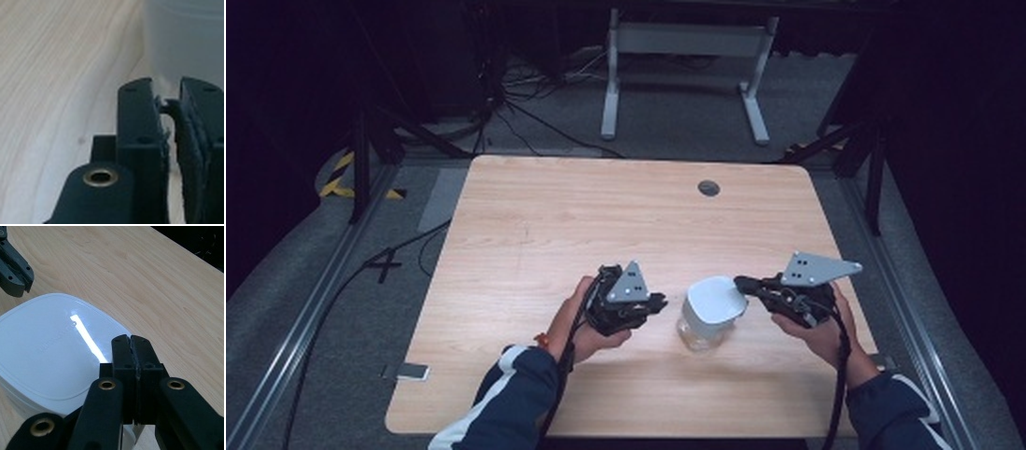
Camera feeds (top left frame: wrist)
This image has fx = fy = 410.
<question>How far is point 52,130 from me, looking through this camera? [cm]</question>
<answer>23.2cm</answer>
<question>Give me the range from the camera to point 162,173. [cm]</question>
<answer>8.4cm</answer>
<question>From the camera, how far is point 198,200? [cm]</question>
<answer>8.8cm</answer>
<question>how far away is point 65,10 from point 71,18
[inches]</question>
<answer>0.4in</answer>
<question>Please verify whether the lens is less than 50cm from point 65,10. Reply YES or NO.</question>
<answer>YES</answer>
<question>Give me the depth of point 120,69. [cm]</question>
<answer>25.4cm</answer>
